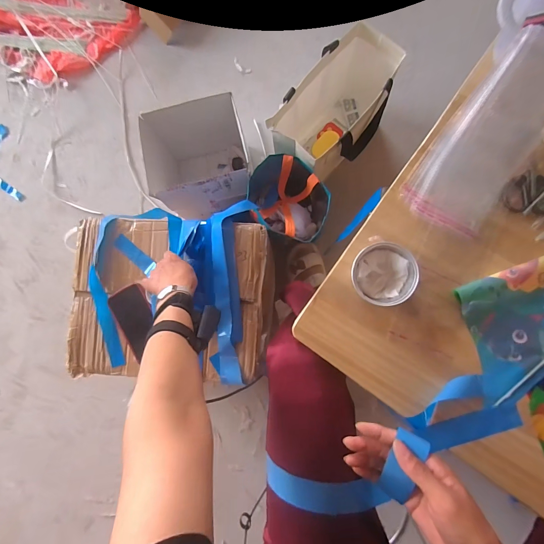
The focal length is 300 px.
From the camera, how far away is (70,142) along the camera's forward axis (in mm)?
1100

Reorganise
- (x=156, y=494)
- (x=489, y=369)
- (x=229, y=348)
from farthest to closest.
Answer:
1. (x=229, y=348)
2. (x=489, y=369)
3. (x=156, y=494)

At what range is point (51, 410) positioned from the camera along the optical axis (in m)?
1.023

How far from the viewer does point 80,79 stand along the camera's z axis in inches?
43.44

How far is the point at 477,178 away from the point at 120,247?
26.89 inches

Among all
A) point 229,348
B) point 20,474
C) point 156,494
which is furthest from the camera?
point 20,474

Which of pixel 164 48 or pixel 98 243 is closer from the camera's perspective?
pixel 98 243

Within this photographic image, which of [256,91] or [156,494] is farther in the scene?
[256,91]

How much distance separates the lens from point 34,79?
1.127 m

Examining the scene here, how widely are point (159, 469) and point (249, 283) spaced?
0.430 metres

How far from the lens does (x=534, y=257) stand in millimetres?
414

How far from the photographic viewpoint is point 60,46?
1.116 metres

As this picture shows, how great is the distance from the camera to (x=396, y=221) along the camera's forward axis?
431mm

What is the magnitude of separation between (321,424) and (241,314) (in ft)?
0.986

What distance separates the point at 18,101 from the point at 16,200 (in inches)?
15.22

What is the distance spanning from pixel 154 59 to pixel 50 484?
5.110ft

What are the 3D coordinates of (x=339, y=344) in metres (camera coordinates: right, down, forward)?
(0.094, 0.101, 0.420)

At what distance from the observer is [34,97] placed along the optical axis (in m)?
1.131

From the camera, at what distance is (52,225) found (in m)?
1.086

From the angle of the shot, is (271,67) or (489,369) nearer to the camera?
(489,369)

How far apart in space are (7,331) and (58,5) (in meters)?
1.251

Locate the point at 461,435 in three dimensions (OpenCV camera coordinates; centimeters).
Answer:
(25.0, 21.4, 39.6)

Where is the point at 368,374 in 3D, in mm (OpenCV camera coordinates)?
(133, 142, 415)
